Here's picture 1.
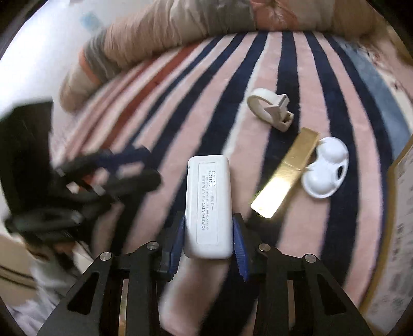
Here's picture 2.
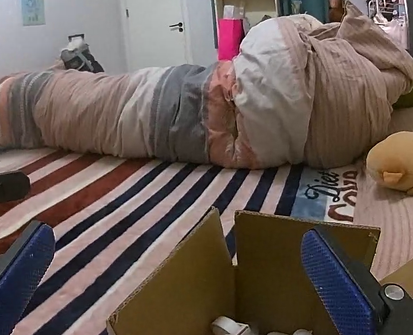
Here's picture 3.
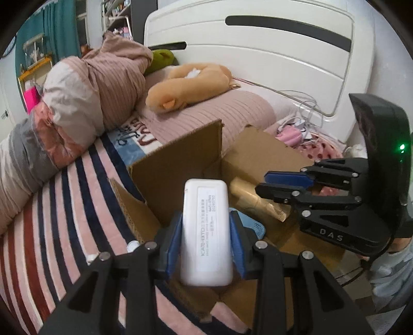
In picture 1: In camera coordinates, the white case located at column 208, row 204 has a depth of eleven centimetres.
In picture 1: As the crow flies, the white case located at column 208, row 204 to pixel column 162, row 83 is thirty centimetres.
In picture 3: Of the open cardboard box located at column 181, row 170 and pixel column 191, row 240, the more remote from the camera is the open cardboard box located at column 181, row 170.
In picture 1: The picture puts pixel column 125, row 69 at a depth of fifty-three centimetres.
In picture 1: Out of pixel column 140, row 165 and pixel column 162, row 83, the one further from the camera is pixel column 162, row 83.
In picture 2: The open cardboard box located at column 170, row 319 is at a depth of twenty centimetres.
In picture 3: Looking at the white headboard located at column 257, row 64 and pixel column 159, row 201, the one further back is the white headboard located at column 257, row 64.
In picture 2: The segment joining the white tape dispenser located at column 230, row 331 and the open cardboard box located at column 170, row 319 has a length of six centimetres.
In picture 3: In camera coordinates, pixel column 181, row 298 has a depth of eight centimetres.
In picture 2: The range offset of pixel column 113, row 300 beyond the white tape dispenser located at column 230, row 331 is fourteen centimetres.
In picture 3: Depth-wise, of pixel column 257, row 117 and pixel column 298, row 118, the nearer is pixel column 257, row 117.
